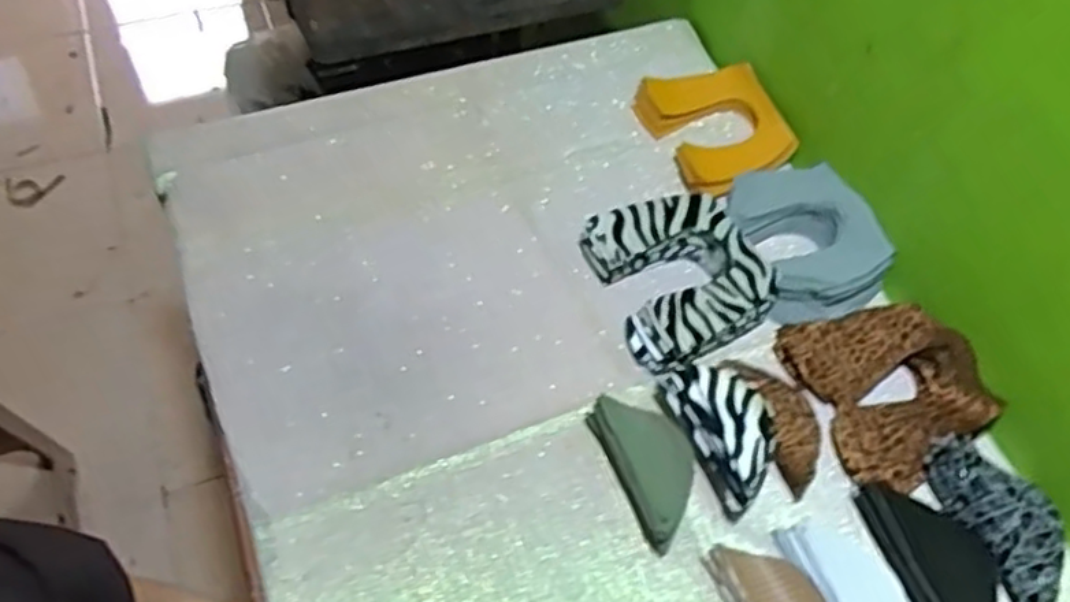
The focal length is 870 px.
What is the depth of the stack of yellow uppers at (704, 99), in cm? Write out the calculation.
Opposite edges: (647, 77), (723, 194)
Real size ≈ 14.6 cm
Apparent size = √((723 − 647)² + (194 − 77)²) = 140 px
Depth = focal length × real size ÷ apparent size = 870 × 14.6 ÷ 140 = 90.7 cm
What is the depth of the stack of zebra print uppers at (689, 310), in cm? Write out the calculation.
Opposite edges: (646, 199), (719, 348)
Real size ≈ 15.0 cm
Apparent size = √((719 − 646)² + (348 − 199)²) = 166 px
Depth = focal length × real size ÷ apparent size = 870 × 15.0 ÷ 166 = 78.6 cm
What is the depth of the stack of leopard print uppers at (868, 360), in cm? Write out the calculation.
Opposite edges: (803, 323), (907, 493)
Real size ≈ 16.8 cm
Apparent size = √((907 − 803)² + (493 − 323)²) = 199 px
Depth = focal length × real size ÷ apparent size = 870 × 16.8 ÷ 199 = 73.4 cm
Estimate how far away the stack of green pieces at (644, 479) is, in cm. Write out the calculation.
Opposite edges: (598, 396), (672, 538)
Real size ≈ 12.5 cm
Apparent size = √((672 − 598)² + (538 − 396)²) = 160 px
Depth = focal length × real size ÷ apparent size = 870 × 12.5 ÷ 160 = 68.0 cm
